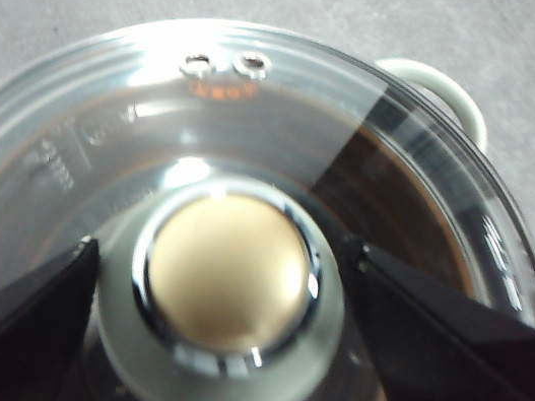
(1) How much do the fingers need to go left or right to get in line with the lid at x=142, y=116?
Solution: 35mm to the left
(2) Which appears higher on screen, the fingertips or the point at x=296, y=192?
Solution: the point at x=296, y=192
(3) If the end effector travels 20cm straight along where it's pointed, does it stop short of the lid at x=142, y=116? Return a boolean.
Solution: false
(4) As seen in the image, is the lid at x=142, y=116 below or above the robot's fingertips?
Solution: above
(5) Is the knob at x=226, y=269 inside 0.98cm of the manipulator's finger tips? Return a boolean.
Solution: false
